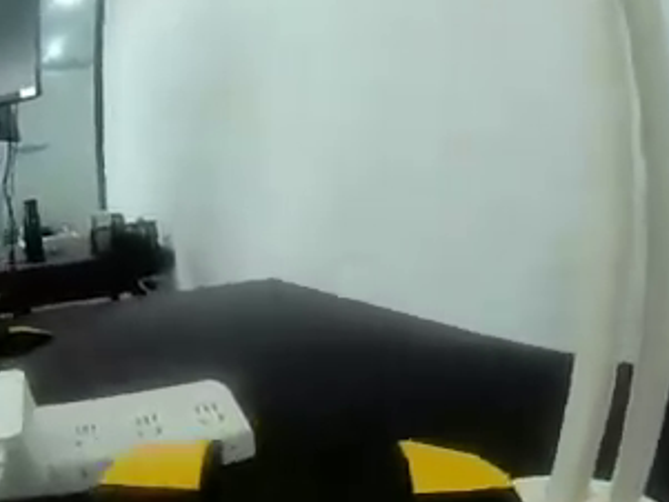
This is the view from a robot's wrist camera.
Prompt: Give the depth of pixel (38, 492) relative to the camera. Use inches.
Response: About 9.0 inches.

Prompt: Let me know the depth of pixel (81, 147). Use inches.
Response: About 100.3 inches.

Prompt: Pixel (487, 249) and pixel (383, 467): which of them is farther from the lens?
Response: Pixel (487, 249).

Prompt: does pixel (201, 329) sit further than 14 inches away from the lens
Response: Yep.

Prompt: Estimate the real-world distance between pixel (223, 332) and pixel (487, 249). Use inches.
Response: About 14.0 inches.

Prompt: Need the farther of pixel (223, 332) and pixel (232, 389) from the camera.
Response: Pixel (223, 332).

